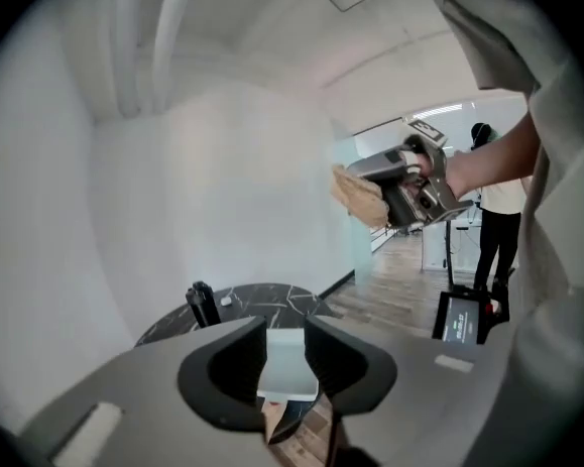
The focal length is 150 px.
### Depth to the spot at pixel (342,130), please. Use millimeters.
The distance between the lens and the spot at pixel (342,130) is 2229 millimeters.

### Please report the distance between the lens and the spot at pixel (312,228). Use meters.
Looking through the camera, the spot at pixel (312,228) is about 1.617 meters away.

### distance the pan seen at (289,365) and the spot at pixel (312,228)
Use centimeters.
Taking depth into account, the pan seen at (289,365) and the spot at pixel (312,228) are 138.6 centimeters apart.

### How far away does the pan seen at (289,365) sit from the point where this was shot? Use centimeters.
In this image, the depth of the pan seen at (289,365) is roughly 30.1 centimeters.

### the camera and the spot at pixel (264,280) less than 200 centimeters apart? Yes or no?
yes

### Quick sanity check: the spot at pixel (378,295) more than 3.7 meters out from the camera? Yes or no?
no

